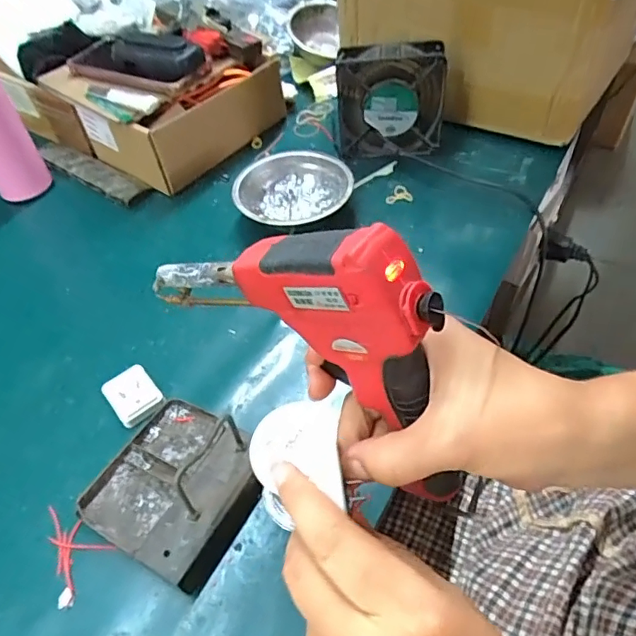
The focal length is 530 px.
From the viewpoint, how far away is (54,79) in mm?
632

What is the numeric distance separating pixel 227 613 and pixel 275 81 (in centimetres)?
60.2

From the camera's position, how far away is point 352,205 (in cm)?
58.7

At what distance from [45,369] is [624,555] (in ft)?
1.554

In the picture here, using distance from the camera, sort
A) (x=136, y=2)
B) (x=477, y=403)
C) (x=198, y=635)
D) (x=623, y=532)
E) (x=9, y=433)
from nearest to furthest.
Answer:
(x=477, y=403) < (x=198, y=635) < (x=623, y=532) < (x=9, y=433) < (x=136, y=2)

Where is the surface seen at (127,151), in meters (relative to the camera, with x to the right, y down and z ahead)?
(-0.228, -0.200, 0.633)

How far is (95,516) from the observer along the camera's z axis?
14.89 inches

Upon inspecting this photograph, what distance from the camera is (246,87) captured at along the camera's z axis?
63.1cm

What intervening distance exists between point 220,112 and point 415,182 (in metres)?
0.244

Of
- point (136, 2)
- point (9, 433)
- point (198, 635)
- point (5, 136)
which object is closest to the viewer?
point (198, 635)

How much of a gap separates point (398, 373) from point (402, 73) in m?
0.459

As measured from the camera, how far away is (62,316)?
20.40 inches

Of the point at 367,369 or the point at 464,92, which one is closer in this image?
the point at 367,369

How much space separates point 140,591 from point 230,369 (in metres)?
0.178

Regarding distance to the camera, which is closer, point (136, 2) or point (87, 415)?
point (87, 415)

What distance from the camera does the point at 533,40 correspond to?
1.983 ft

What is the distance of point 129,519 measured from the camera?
37.6 centimetres

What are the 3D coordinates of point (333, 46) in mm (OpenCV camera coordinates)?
(24, -422, 822)

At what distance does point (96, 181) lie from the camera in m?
0.651

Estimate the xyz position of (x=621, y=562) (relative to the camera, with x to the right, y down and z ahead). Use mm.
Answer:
(184, 148, 321)

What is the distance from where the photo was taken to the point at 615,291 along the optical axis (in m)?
1.338

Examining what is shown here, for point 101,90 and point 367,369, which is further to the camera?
point 101,90

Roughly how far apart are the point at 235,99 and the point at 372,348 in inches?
19.85
